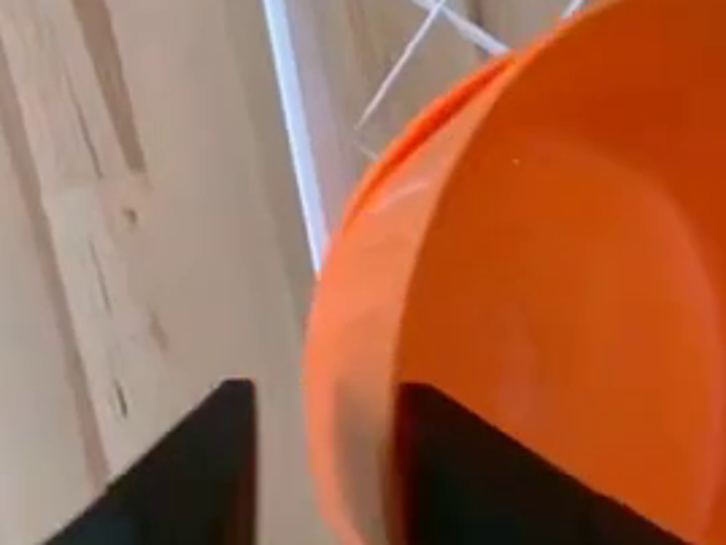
**How far back from the lens is point <133, 330>? Use centimeters.**
The camera's distance to point <133, 330> comes out to 34.0 centimeters.

**For this image, determine the depth of point <543, 473>. Use centimeters.**
The image puts point <543, 473> at a depth of 8.3 centimeters.

**quick check: point <392, 74> or point <317, 233> closer to cam?**
Point <392, 74> and point <317, 233> differ in depth, and the closer of them is point <317, 233>.

**How much distance lies between point <141, 114> and point <55, 446>, point to point? Use centimeters.**
The estimated distance from point <55, 446> to point <141, 114> is 13.8 centimeters.

